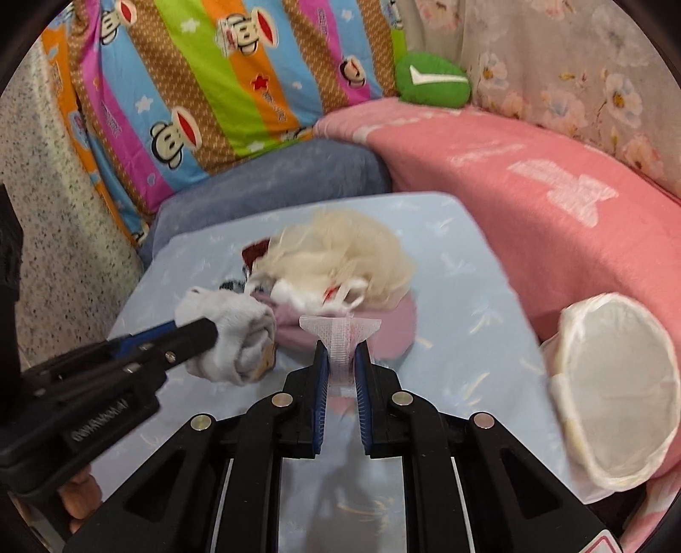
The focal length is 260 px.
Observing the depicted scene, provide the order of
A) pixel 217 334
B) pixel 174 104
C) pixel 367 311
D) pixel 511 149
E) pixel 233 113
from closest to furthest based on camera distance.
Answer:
pixel 217 334
pixel 367 311
pixel 511 149
pixel 174 104
pixel 233 113

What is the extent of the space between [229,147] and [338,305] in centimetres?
88.1

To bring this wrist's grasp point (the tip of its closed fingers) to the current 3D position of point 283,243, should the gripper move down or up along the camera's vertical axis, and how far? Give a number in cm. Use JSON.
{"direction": "up", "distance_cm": 8.1}

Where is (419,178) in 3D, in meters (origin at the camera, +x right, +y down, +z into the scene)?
(0.184, -0.254, 0.572)

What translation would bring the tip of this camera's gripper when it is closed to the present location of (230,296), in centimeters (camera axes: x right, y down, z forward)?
(-7.1, -3.0, 2.5)

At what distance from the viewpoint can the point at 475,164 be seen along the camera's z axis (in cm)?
43.3

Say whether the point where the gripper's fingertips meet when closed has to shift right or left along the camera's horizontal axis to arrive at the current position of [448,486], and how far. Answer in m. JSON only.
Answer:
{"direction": "right", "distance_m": 0.024}

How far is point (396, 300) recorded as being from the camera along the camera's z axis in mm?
241

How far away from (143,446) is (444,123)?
101.5 cm

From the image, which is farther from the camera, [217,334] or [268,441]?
[217,334]

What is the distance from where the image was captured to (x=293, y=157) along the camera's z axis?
2.683 feet

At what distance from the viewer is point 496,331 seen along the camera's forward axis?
0.243 metres

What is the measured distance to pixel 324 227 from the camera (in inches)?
10.77

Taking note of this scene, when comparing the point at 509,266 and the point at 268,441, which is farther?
the point at 509,266

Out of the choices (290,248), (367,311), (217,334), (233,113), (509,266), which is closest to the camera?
(217,334)

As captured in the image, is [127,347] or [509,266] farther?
[509,266]

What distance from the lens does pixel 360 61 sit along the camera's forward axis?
799 mm

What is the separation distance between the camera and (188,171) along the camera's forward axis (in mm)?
776

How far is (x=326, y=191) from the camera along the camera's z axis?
2.307 ft

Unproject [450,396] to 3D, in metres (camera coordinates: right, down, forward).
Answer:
(0.098, 0.099, 0.209)

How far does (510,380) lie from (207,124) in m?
1.035

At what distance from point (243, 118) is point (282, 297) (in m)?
0.844

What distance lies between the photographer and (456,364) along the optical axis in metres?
0.229

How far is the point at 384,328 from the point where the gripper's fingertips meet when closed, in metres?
0.101

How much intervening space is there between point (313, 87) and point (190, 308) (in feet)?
3.344

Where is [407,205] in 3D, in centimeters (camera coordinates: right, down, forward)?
(11.5, -14.2, 44.0)

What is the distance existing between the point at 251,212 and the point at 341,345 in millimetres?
603
